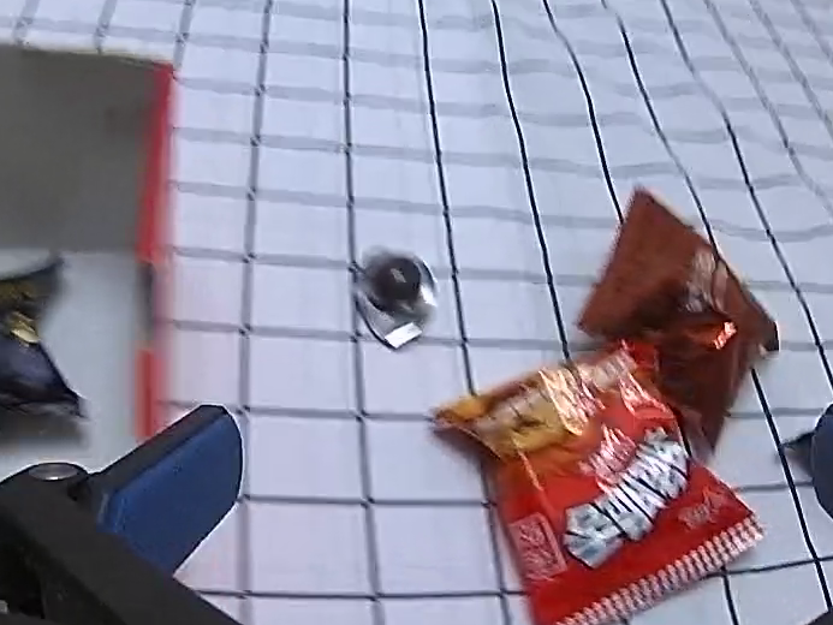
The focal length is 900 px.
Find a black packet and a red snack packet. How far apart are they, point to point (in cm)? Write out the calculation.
Black packet: at (7, 376), depth ~ 27.4 cm
Red snack packet: at (608, 512), depth ~ 31.6 cm
Offset across the image ~ 21.9 cm
Depth offset = 31.6 - 27.4 = 4.2 cm
Straight-line distance = sqrt(offset across the image**2 + depth offset**2) = sqrt(21.9**2 + 4.2**2) = 22.3 cm
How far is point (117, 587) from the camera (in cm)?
6.9
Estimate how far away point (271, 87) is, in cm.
46.0
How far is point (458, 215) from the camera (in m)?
0.435
